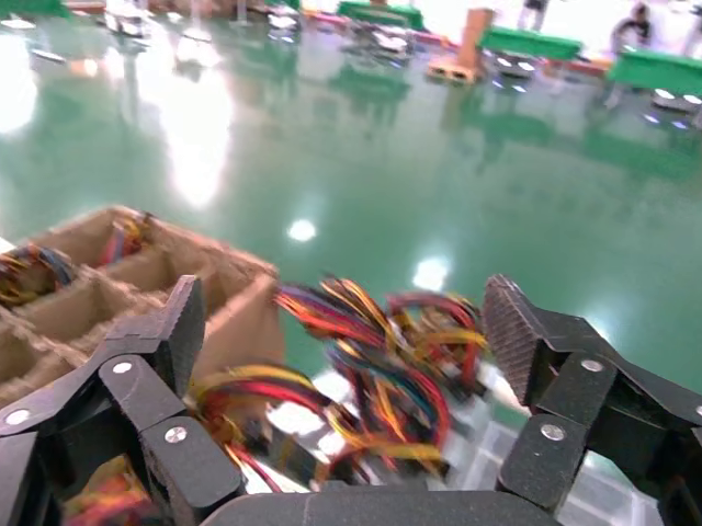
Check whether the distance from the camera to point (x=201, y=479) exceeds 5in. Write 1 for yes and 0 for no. 0
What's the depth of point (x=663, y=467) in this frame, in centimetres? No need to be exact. Approximately 10cm.
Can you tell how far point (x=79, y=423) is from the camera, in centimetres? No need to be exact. Roughly 9cm from the viewpoint.
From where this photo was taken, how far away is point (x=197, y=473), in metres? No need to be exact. I'd say 0.07m.
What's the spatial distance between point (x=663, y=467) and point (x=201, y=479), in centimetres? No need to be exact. I'd say 9cm.
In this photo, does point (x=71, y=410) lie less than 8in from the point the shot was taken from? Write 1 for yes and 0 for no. 1
